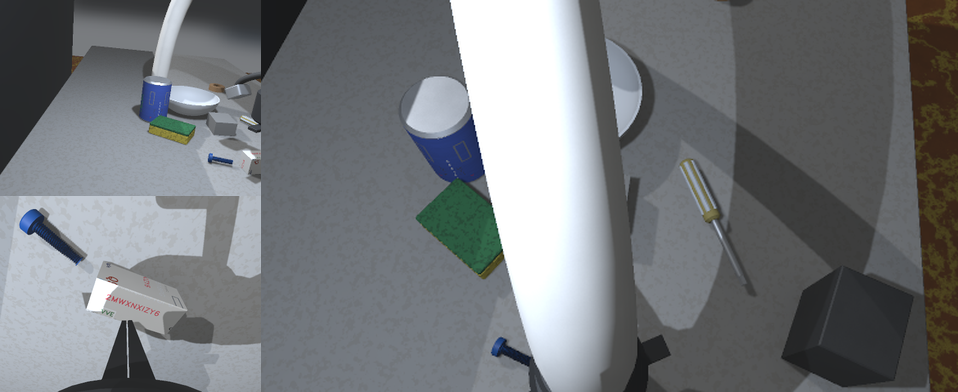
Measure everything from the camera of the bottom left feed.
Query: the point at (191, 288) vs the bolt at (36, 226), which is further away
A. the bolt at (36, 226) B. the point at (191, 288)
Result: B
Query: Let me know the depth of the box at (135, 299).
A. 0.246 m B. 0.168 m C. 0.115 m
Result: C
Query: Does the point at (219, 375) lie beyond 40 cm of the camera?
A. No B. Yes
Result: A
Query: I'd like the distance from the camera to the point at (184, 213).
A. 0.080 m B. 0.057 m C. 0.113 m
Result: C
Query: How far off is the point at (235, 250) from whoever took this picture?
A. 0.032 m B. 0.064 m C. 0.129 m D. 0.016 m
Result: C
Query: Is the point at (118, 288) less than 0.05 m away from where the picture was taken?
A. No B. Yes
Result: A
